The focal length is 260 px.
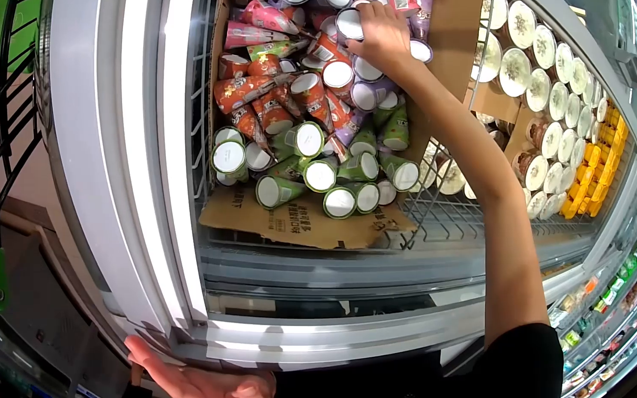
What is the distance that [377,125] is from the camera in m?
0.556

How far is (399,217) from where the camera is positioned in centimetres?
50.4

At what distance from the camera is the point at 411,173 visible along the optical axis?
0.459m

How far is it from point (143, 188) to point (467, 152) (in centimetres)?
31.3

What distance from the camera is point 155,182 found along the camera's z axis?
0.121m

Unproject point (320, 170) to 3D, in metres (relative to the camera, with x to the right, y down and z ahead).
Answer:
(0.004, -0.051, 0.470)

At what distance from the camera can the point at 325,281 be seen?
16.58 inches

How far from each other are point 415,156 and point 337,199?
17.3cm

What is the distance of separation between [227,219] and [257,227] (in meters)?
0.050

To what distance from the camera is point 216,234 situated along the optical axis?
0.405m

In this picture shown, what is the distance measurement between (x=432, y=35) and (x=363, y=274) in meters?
0.455

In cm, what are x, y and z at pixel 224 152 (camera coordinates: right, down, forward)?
(-15.0, -7.3, 40.0)

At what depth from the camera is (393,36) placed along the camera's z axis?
11.74 inches

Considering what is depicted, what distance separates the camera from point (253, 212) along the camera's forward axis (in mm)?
440

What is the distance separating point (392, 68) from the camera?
309 mm

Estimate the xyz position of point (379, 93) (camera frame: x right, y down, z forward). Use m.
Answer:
(0.109, -0.182, 0.429)
